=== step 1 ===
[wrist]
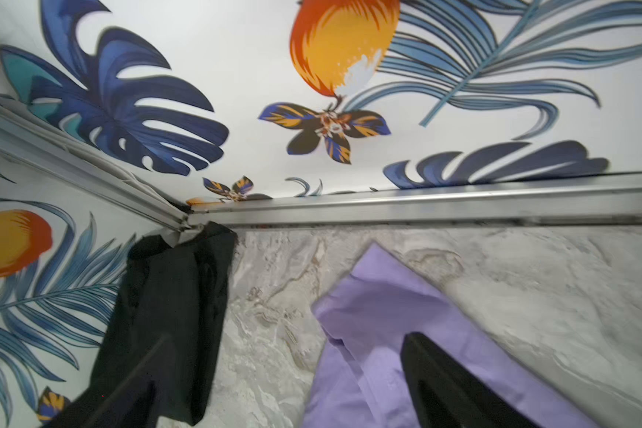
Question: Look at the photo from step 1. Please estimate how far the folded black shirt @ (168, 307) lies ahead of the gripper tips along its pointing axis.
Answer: 190 millimeters

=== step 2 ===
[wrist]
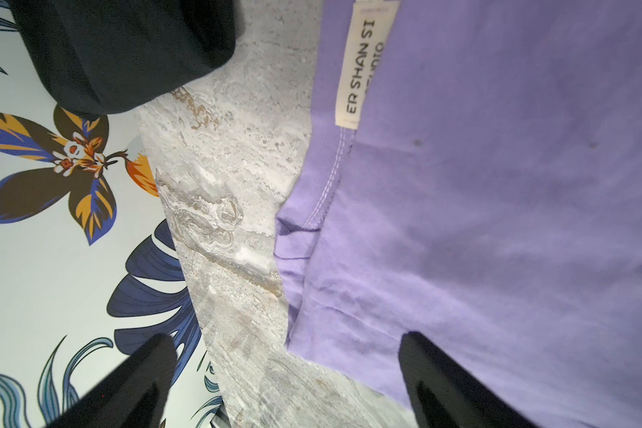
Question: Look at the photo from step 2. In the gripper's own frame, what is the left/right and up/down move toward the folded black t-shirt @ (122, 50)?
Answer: left 84 millimeters and up 98 millimeters

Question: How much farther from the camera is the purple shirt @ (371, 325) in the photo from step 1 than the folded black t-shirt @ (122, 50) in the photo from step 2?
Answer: 144 millimeters

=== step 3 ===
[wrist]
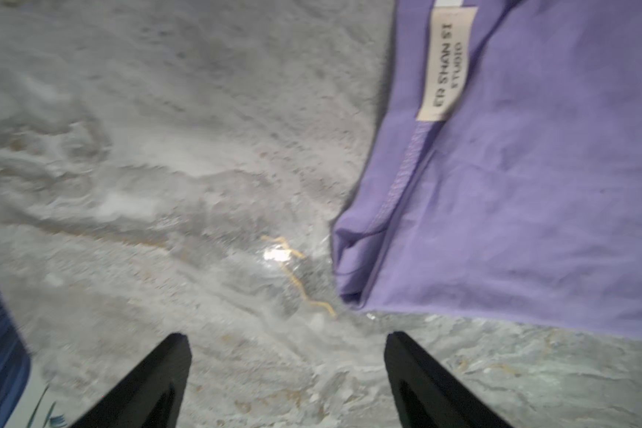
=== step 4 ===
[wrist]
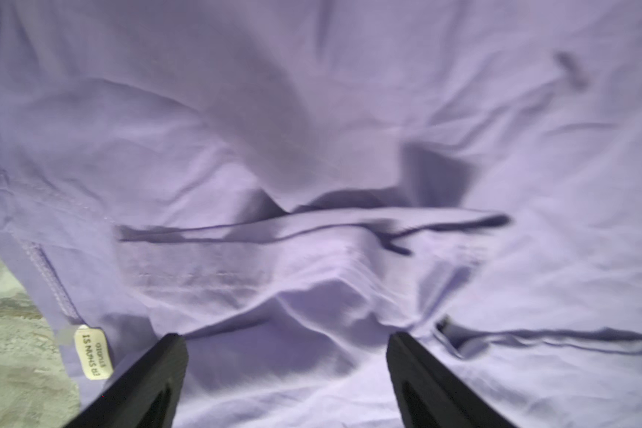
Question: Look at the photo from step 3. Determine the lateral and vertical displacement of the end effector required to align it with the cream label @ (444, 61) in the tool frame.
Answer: right 66 millimeters and up 93 millimeters

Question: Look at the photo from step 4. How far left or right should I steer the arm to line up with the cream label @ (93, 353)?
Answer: left 125 millimeters

